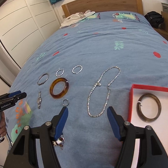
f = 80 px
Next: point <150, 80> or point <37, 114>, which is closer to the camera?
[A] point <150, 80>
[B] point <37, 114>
[A] point <150, 80>

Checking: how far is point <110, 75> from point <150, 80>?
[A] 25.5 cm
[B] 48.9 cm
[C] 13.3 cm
[C] 13.3 cm

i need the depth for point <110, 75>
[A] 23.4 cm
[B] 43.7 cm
[A] 23.4 cm

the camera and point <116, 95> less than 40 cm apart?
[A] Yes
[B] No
[A] Yes

